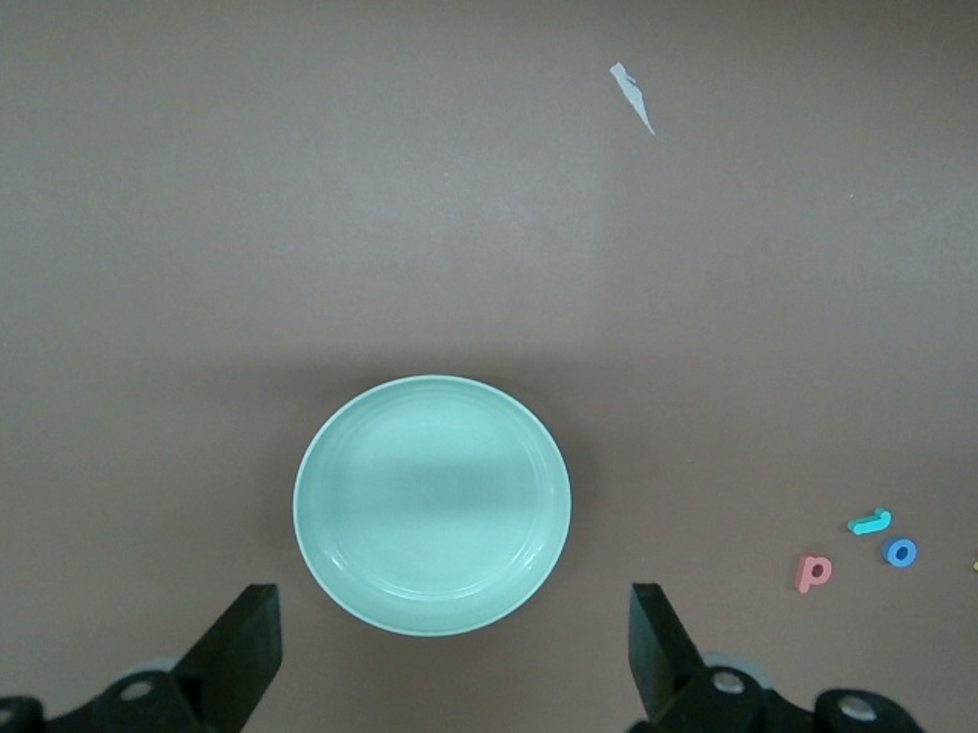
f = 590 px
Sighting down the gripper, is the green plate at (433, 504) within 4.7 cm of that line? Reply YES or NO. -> NO
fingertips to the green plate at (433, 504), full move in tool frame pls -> 3.6 cm left, 6.1 cm down, 27.6 cm forward
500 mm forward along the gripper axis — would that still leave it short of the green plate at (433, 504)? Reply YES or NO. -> NO
